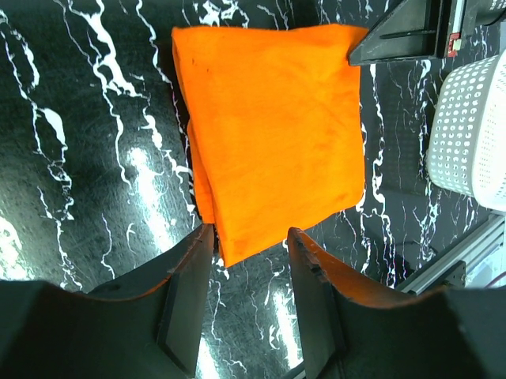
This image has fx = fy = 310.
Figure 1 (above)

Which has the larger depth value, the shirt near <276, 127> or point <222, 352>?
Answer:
In terms of distance to the camera, between the shirt near <276, 127> and point <222, 352> the larger belongs to point <222, 352>.
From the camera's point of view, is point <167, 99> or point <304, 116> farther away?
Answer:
As for point <304, 116> and point <167, 99>, the farther away is point <304, 116>.
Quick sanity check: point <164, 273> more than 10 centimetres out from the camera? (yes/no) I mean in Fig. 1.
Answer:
No.
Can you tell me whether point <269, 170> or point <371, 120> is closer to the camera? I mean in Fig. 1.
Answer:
For point <269, 170> versus point <371, 120>, closer to the camera is point <269, 170>.
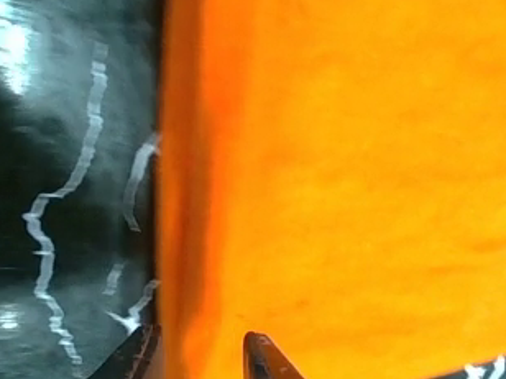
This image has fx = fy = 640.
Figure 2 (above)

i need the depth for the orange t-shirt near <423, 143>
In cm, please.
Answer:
The camera depth at the orange t-shirt near <423, 143> is 19.0 centimetres.
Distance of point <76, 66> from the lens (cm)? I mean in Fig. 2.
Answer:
Relative to the camera, point <76, 66> sits at a depth of 14.2 centimetres.
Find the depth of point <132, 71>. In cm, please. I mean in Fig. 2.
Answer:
From the look of it, point <132, 71> is 14.8 centimetres from the camera.
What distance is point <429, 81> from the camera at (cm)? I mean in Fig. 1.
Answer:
The image puts point <429, 81> at a depth of 47.7 centimetres.
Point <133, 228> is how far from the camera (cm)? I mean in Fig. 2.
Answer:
The camera sees point <133, 228> at a depth of 16.1 centimetres.
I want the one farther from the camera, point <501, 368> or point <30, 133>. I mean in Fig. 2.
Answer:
Between point <501, 368> and point <30, 133>, the object deeper in the scene is point <501, 368>.
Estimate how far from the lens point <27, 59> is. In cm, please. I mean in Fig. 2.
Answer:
Relative to the camera, point <27, 59> sits at a depth of 13.5 centimetres.
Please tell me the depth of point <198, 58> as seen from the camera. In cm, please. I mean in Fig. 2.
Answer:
Point <198, 58> lies at roughly 14.5 centimetres from the camera.
